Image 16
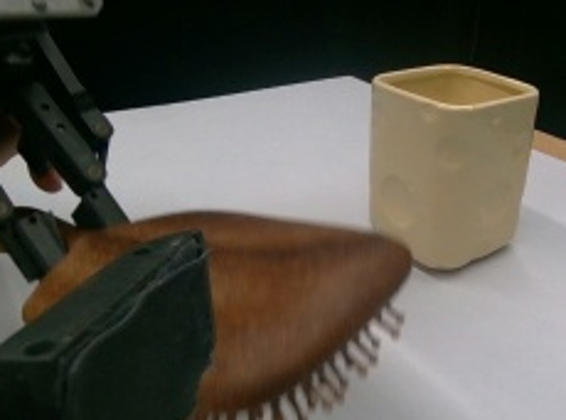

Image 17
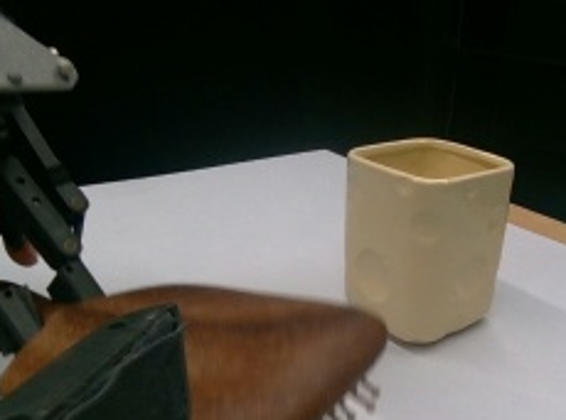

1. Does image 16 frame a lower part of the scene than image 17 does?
Yes.
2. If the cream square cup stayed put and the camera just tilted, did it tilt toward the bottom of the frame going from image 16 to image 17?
No.
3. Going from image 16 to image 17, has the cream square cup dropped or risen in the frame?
Dropped.
